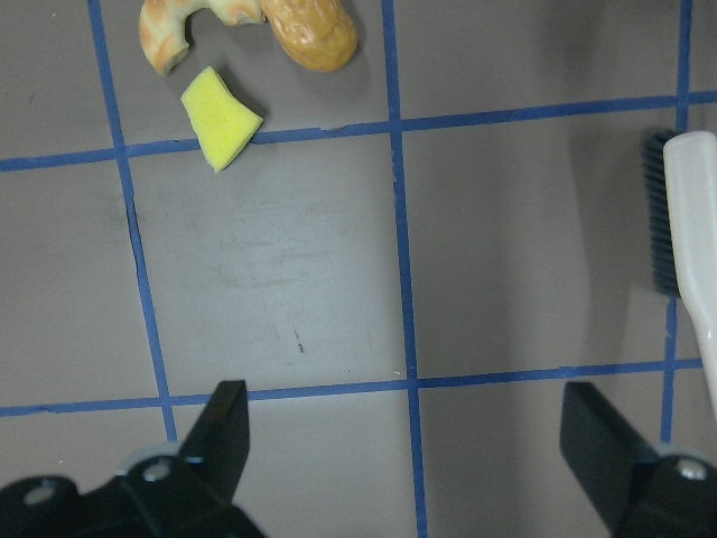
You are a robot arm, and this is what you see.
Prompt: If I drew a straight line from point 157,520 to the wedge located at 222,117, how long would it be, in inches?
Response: 15.0

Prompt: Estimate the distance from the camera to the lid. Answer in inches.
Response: not found

